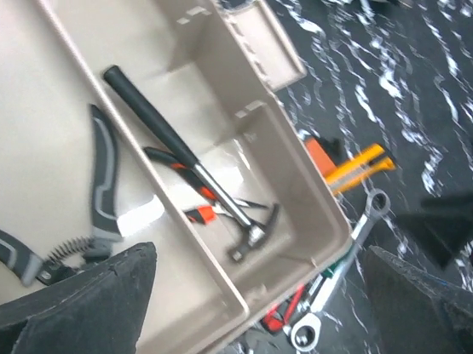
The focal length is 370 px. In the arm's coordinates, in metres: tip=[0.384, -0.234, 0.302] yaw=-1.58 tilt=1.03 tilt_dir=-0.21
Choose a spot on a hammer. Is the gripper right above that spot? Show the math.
Hammer: pixel (256, 230)
Where the gripper would land: (205, 252)
Offset right in the picture ≈ 0.081 m
Offset up in the picture ≈ 0.026 m
Picture right, in the arm's axes = (cos(yaw), sin(yaw)) = (cos(-1.58), sin(-1.58)) = (-0.009, -1.000)
Picture up, in the arm's axes = (-sin(yaw), cos(yaw)) = (1.000, -0.009)
Move = offset right * picture right + offset up * picture up = 0.081 * (-0.009, -1.000) + 0.026 * (1.000, -0.009) = (0.025, -0.081) m
Target = tip + move = (0.384, -0.234) + (0.025, -0.081) = (0.409, -0.315) m
Distance to move = sqrt(0.025^2 + (-0.081)^2) = 0.085 m
Lined up (within 0.02 m)? 0.085 >= 0.02, so no
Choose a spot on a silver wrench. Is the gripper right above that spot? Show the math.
Silver wrench: pixel (303, 335)
Where the gripper would land: (205, 252)
Offset right in the picture ≈ 0.150 m
Offset up in the picture ≈ -0.102 m
Picture right, in the arm's axes = (cos(yaw), sin(yaw)) = (cos(-1.58), sin(-1.58)) = (-0.009, -1.000)
Picture up, in the arm's axes = (-sin(yaw), cos(yaw)) = (1.000, -0.009)
Move = offset right * picture right + offset up * picture up = 0.150 * (-0.009, -1.000) + (-0.102) * (1.000, -0.009) = (-0.103, -0.149) m
Target = tip + move = (0.384, -0.234) + (-0.103, -0.149) = (0.281, -0.383) m
Distance to move = sqrt((-0.103)^2 + (-0.149)^2) = 0.181 m
Lined up (within 0.02 m)? 0.181 >= 0.02, so no
